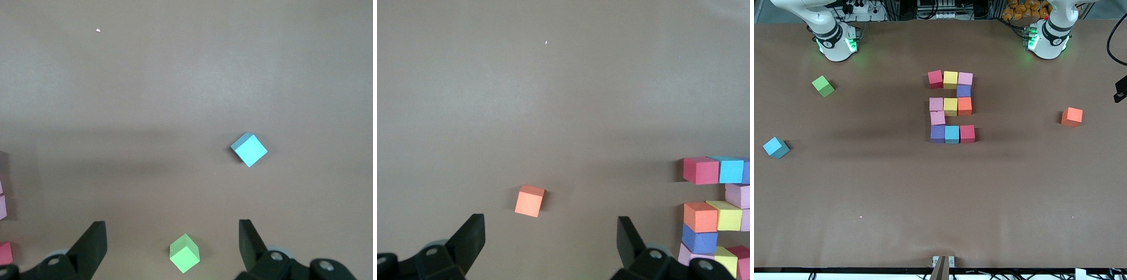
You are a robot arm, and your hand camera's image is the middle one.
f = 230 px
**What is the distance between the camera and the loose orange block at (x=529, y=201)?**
I'd say 0.594 m.

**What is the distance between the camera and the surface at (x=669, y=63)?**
I'd say 0.602 m.

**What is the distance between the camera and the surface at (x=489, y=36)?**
I'd say 0.593 m.

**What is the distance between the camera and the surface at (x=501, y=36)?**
I'd say 0.593 m.

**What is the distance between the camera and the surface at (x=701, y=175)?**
I'd say 0.578 m.

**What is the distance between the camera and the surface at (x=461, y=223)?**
I'd say 0.664 m.

